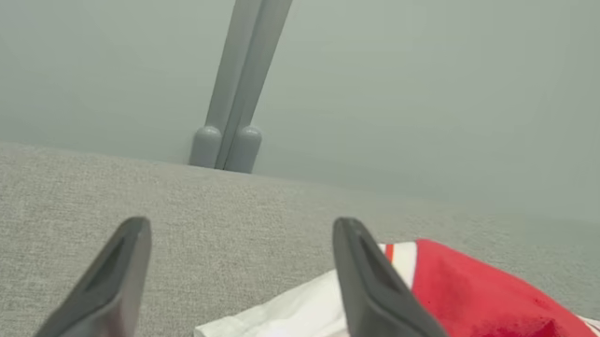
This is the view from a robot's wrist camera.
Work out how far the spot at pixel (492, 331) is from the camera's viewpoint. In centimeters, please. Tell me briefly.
The spot at pixel (492, 331) lies at roughly 17.8 cm from the camera.
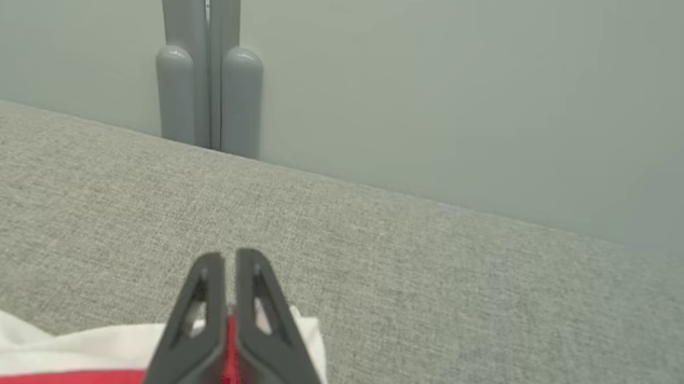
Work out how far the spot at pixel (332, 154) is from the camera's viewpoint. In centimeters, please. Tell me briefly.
The spot at pixel (332, 154) lies at roughly 53.2 cm from the camera.
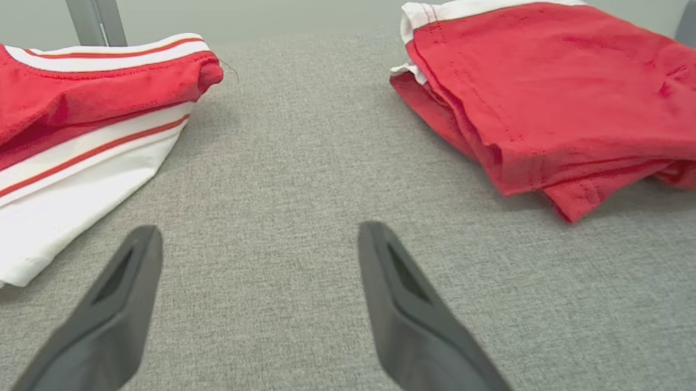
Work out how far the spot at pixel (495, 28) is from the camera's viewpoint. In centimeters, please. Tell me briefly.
The spot at pixel (495, 28) lies at roughly 32.5 cm from the camera.
